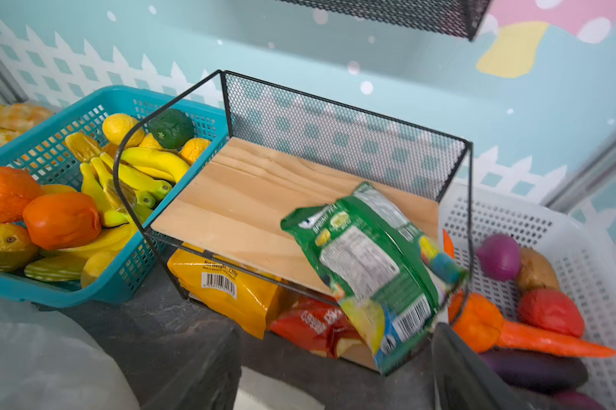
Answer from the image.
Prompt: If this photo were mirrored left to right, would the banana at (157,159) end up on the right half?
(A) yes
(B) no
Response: (A) yes

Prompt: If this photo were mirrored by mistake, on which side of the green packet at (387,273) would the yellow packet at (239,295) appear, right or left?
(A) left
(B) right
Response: (B) right

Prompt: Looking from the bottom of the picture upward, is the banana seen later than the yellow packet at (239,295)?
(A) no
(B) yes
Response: (B) yes

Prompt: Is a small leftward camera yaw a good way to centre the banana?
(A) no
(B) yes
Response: (B) yes

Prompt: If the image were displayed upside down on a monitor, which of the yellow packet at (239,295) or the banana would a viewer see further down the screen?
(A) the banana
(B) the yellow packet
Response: (A) the banana

